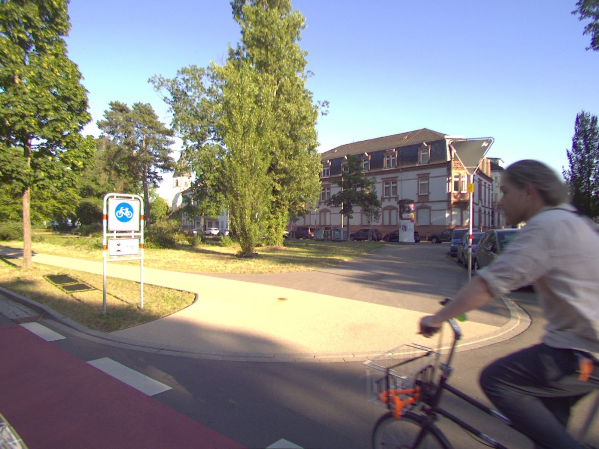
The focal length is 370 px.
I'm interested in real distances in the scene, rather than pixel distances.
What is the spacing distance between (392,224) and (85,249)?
38.5m

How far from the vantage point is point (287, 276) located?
10.5 metres

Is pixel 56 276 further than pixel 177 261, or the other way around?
pixel 177 261

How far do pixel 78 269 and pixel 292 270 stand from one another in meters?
7.59

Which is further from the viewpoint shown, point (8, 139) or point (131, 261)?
point (131, 261)

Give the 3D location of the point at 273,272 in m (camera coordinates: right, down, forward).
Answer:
(-0.80, 1.44, 11.55)

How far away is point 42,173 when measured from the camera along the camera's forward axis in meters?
11.2

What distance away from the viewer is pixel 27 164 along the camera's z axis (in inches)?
425

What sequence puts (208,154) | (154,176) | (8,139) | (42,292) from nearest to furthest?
(42,292) < (8,139) < (208,154) < (154,176)

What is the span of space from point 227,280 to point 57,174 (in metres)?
6.77

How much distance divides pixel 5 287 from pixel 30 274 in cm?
214

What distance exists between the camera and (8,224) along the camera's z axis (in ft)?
120

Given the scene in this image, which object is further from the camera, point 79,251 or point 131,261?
point 79,251

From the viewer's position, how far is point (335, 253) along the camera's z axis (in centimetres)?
1927

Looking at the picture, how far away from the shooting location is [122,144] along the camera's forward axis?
55946 mm

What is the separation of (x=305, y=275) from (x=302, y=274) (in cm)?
29

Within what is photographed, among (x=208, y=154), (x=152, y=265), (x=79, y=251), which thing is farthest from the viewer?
(x=208, y=154)

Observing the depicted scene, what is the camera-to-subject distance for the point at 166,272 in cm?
1168

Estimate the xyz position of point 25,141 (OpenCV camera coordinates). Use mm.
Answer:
(-8860, -2595, 11633)

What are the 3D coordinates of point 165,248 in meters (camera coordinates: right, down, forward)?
(-7.60, 1.33, 20.83)

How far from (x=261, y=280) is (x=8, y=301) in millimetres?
5634

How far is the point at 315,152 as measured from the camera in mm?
23027

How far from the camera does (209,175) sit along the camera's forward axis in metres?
39.4
